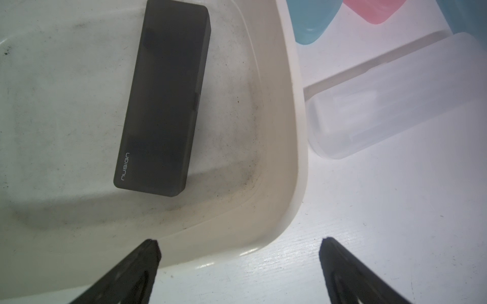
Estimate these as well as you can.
The three-part move needed to put the fingertips on the dark pencil case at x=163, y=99 is 3 inches left, 2 inches up and 5 inches forward.
Pointing the fingers straight at the white box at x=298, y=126 calls for a shift of 2 inches right and 2 inches up.
The forward offset of the white box from the gripper's fingertips along the gripper's pointing direction is 2 inches.
